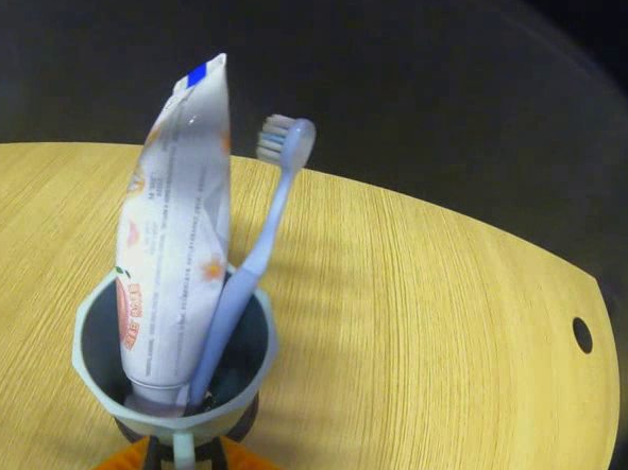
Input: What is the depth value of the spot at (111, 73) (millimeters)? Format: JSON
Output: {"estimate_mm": 288}
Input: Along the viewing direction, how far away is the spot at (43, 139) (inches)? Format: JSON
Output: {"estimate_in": 13.8}
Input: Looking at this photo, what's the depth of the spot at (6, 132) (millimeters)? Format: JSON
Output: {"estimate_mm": 320}
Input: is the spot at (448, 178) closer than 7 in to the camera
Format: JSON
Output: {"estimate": false}
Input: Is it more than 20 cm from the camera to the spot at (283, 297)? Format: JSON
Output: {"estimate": true}
